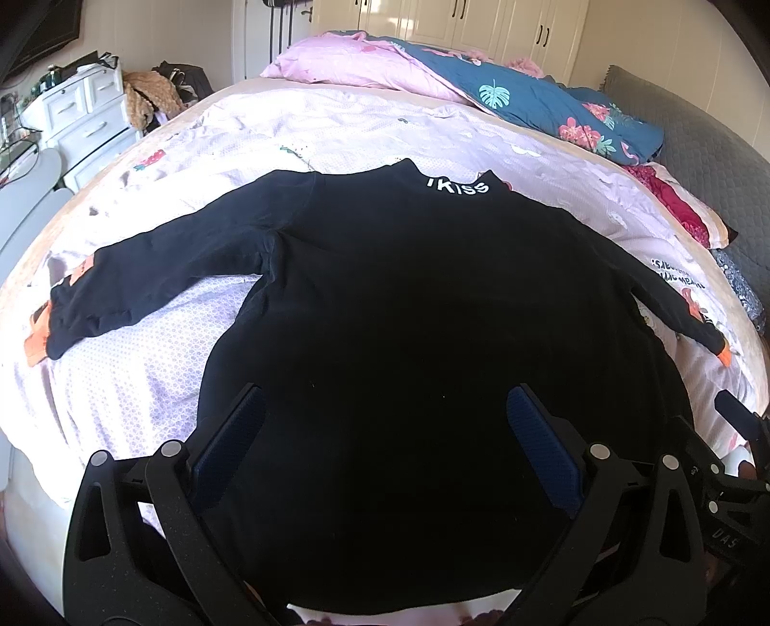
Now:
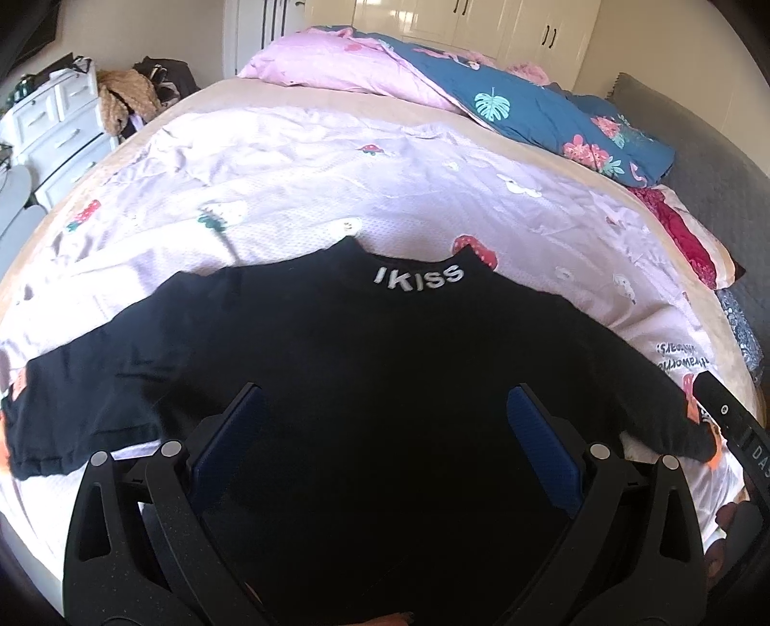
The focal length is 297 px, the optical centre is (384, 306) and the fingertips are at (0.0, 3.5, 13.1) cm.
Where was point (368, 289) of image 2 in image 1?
[422, 190]
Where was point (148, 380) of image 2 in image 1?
[257, 226]
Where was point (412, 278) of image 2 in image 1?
[453, 185]
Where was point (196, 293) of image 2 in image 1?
[292, 182]
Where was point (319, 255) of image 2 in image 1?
[385, 169]
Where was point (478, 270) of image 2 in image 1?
[499, 187]
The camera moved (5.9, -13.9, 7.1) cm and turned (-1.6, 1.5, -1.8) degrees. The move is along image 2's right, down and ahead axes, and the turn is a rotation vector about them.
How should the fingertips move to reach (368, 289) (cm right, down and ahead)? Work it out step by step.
Match in image 1: (422, 190)
Lens distortion: too large to triangulate
Depth by eye ≈ 27.4 cm
Right of the camera = (x − centre x) × depth / focal length = (368 − 384) × 27.4 / 297 = -1.5 cm
Down from the camera = (y − centre y) × depth / focal length = (289 − 306) × 27.4 / 297 = -1.6 cm
From the fingertips = (right, down, depth) − fingertips = (-1.5, -1.6, 27.4) − (0.0, 3.5, 13.1) = (-1.5, -5.1, 14.3) cm
Between the fingers? no
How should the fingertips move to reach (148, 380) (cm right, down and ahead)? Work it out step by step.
Match in image 1: (257, 226)
Lens distortion: too large to triangulate
Depth by eye ≈ 17.0 cm
Right of the camera ≈ -18.2 cm
Down from the camera ≈ 5.7 cm
From the fingertips = (right, down, depth) − fingertips = (-18.2, 5.7, 17.0) − (0.0, 3.5, 13.1) = (-18.2, 2.2, 3.9) cm
Between the fingers? no
